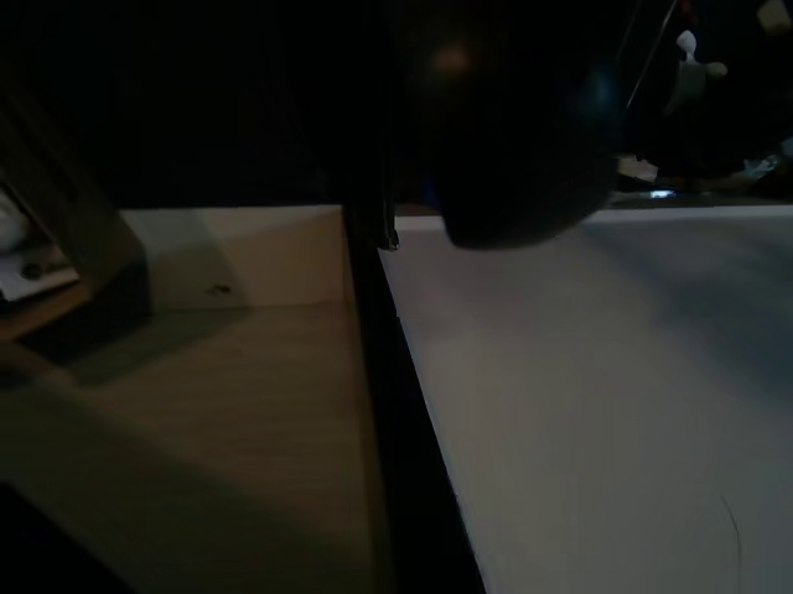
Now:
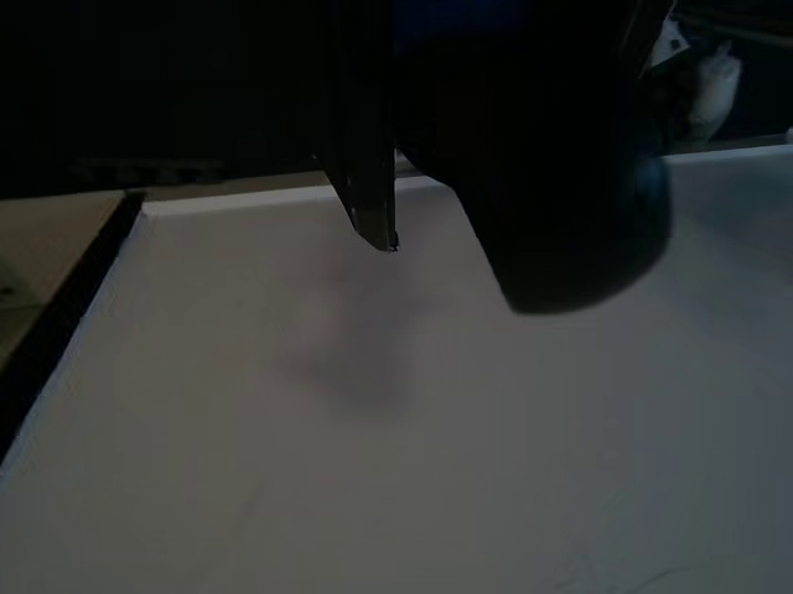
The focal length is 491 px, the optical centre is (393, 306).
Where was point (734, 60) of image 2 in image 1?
out of view
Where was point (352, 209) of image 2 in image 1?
on the gripper
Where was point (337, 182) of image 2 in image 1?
on the gripper
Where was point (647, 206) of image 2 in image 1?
on the gripper
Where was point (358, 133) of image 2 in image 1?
on the gripper
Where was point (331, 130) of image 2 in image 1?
on the gripper
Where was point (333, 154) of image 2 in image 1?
on the gripper
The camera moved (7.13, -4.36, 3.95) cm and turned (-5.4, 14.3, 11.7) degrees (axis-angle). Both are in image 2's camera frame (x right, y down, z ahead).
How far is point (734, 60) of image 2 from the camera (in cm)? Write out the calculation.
Match in image 1: out of view, so can't triangulate
Depth ≈ 67.0 cm
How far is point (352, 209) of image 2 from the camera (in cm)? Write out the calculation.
Match in image 1: it moves with the camera, so can't triangulate
Depth ≈ 8.2 cm
